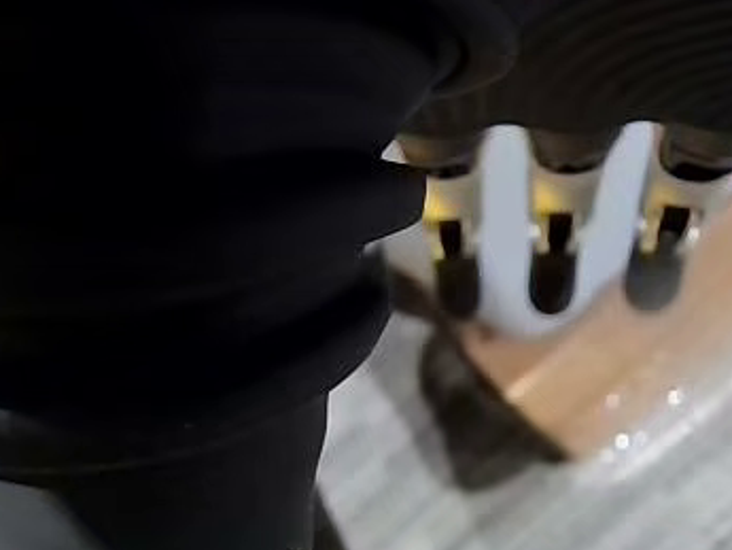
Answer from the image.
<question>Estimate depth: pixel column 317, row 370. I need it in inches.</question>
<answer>I'd say 2.6 inches.</answer>
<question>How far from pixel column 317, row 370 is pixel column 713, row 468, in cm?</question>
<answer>My estimate is 57.0 centimeters.</answer>
